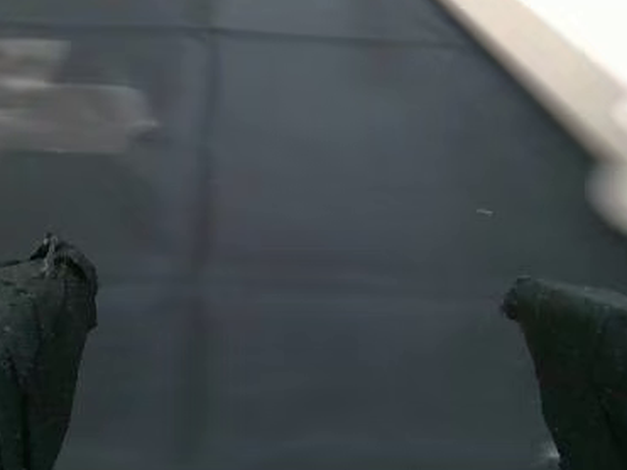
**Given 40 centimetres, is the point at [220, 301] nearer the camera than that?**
yes

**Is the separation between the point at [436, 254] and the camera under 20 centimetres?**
no

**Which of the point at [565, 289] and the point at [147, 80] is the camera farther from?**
the point at [147, 80]

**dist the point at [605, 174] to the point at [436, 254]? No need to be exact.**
11 centimetres

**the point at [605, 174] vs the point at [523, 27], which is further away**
the point at [523, 27]

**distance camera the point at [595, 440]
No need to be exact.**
9 centimetres

